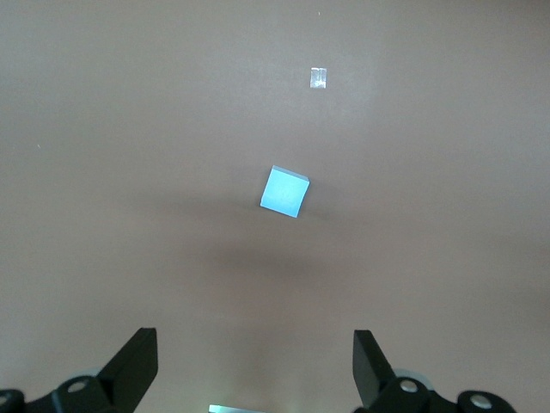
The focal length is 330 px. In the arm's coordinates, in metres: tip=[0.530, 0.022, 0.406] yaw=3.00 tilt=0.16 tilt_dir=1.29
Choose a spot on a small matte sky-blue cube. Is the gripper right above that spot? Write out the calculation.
Small matte sky-blue cube: pixel (287, 185)
Where the gripper would land: (276, 191)
Offset right in the image ≈ 0.018 m
Offset up in the image ≈ 0.010 m
Image right, in the arm's axes = (cos(yaw), sin(yaw)) = (cos(3.00), sin(3.00)) = (-0.990, 0.141)
Image up, in the arm's axes = (-sin(yaw), cos(yaw)) = (-0.141, -0.990)
Move = offset right × image right + offset up × image up = 0.018 × (-0.990, 0.141) + 0.010 × (-0.141, -0.990) = (-0.019, -0.007) m
New position = tip + move = (0.530, 0.022) + (-0.019, -0.007) = (0.511, 0.015) m
Distance to move = √((-0.019)² + (-0.007)²) = 0.02025 m
Lined up (within 0.02 m)? 0.02025 ≥ 0.02, so no
